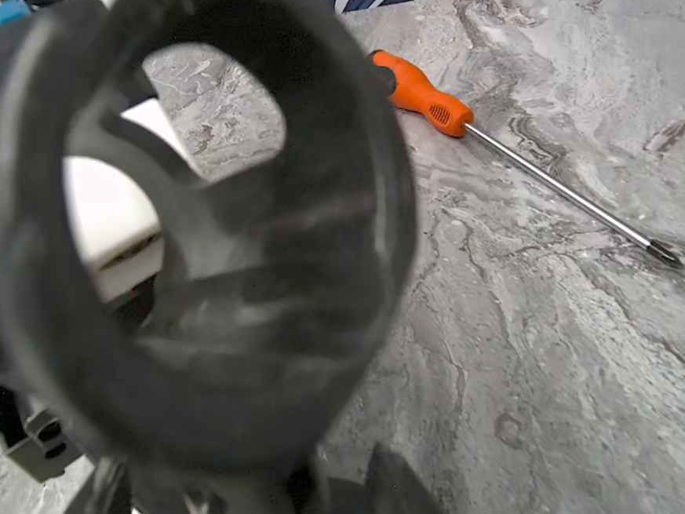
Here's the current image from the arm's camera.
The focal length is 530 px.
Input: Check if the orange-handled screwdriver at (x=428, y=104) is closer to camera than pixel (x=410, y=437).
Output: No
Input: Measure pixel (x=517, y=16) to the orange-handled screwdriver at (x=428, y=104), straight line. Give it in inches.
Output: That's roughly 8.0 inches.
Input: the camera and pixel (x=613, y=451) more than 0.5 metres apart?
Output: No
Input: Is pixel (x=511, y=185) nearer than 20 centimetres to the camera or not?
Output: No
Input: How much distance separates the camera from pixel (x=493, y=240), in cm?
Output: 33.4 centimetres from the camera.
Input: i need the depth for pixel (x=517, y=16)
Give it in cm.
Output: About 53.8 centimetres.
